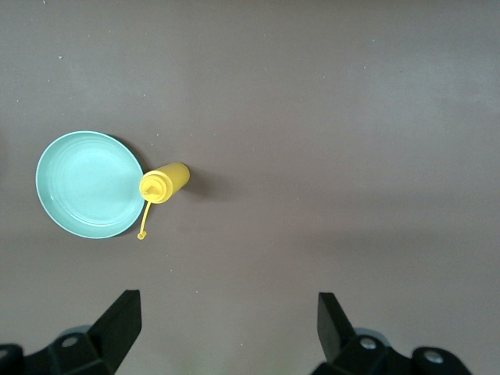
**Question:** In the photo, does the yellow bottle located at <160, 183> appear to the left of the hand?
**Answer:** yes

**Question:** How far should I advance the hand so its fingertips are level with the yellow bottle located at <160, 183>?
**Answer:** 0.260m.

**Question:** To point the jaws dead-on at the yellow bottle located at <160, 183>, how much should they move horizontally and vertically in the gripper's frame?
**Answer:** Left by 0.113m; up by 0.038m.

